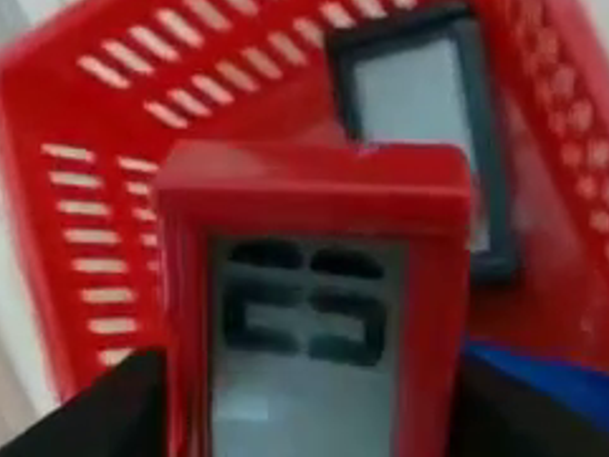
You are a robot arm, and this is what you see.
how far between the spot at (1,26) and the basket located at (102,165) 9.7 cm
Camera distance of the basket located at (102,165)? 19.0 cm
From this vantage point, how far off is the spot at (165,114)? 20.5 cm
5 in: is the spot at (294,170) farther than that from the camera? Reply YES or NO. NO
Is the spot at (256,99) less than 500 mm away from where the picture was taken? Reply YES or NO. YES
